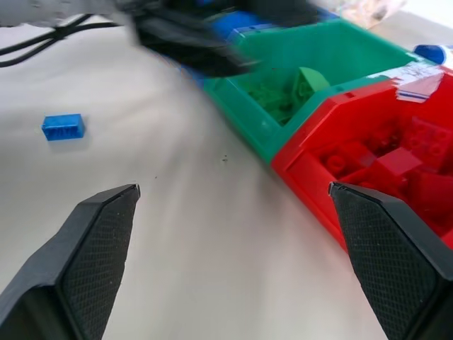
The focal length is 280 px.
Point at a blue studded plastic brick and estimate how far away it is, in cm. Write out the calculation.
Pixel: (66, 127)
Edges: (62, 115), (64, 139)
Apparent size = √((64 - 62)² + (139 - 115)²) = 24 px
Physical size ≈ 2.1 cm
Depth = focal length × physical size / apparent size = 280 × 2.1 / 24 = 24.5 cm
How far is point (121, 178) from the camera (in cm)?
24.3
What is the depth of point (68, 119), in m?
0.254
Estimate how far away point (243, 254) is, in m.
0.203
